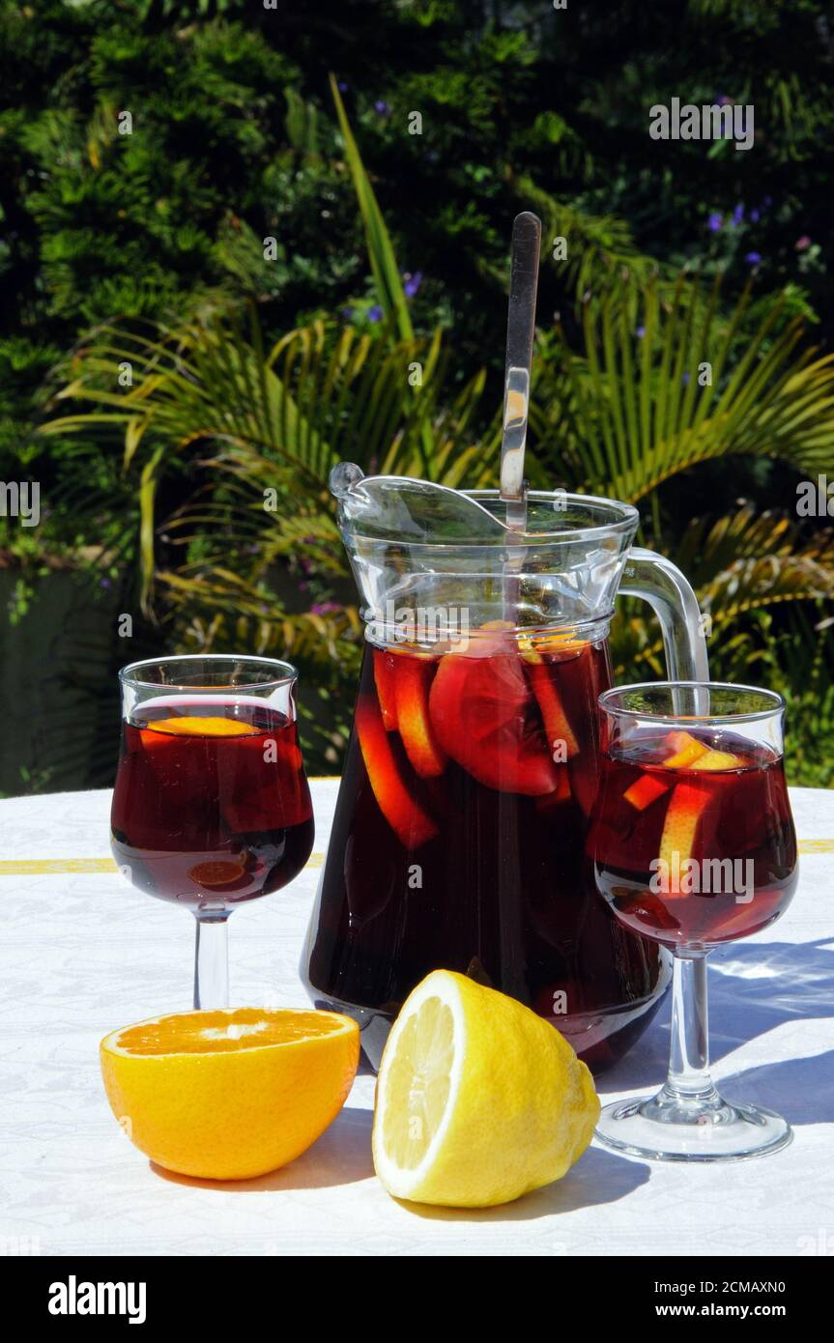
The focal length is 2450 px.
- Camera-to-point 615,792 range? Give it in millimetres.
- 784 millimetres.
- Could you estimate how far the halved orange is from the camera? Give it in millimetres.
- 742 millimetres.
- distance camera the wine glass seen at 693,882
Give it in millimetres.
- 761 millimetres.
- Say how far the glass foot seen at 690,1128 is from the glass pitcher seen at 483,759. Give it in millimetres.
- 136 millimetres.
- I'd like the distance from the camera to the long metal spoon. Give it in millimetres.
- 807 millimetres.
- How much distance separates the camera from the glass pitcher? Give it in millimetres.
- 804 millimetres.
